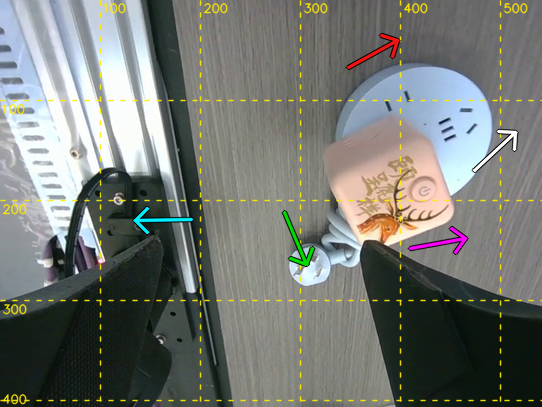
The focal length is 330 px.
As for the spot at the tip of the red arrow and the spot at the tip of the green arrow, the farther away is the spot at the tip of the green arrow.
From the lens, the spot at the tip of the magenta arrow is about 293 mm away.
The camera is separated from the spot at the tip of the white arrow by 249 mm.
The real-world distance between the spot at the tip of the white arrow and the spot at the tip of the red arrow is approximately 117 mm.
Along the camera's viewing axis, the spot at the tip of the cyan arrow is 301 mm out.
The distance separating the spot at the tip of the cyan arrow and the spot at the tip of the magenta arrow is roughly 298 mm.
